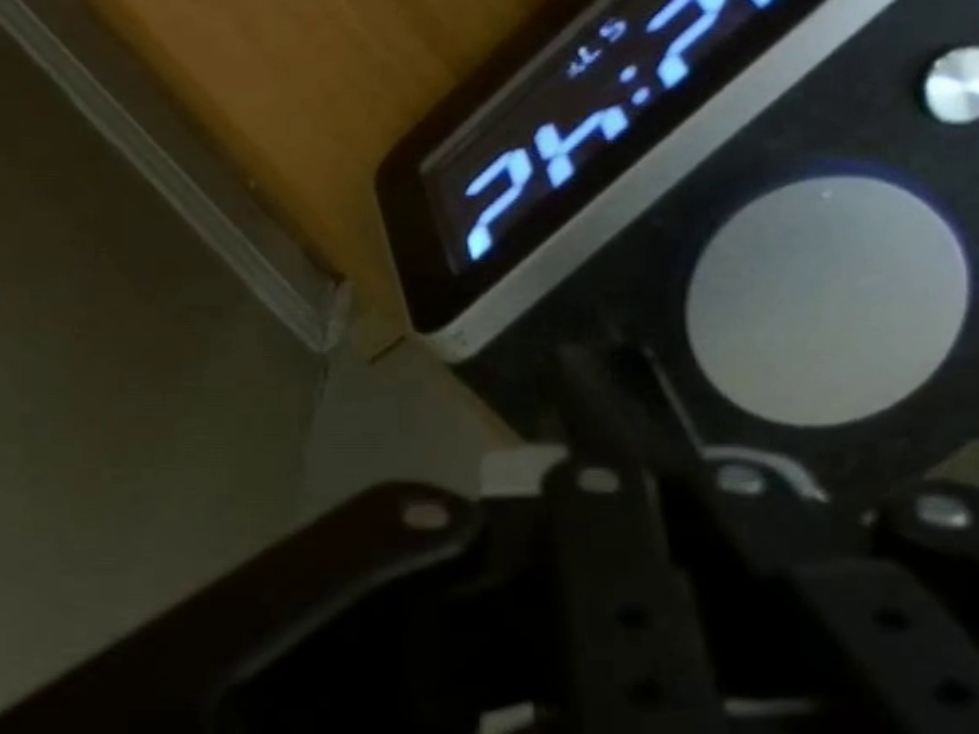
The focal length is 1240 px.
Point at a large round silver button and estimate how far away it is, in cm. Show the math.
Pixel: (827, 299)
Edge pixels: (691, 346), (964, 255)
Span in pixels = √((964 − 691)² + (346 − 255)²) = 288 px
Actual span ≈ 3.9 cm
Depth = focal length × actual span / span in pixels = 1240 × 3.9 / 288 = 16.8 cm
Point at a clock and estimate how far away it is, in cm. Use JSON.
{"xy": [794, 122], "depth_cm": 17.0}
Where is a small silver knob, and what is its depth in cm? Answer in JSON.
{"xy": [968, 85], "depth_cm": 16.6}
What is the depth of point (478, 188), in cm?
20.9
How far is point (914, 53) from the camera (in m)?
0.166
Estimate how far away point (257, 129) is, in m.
0.244
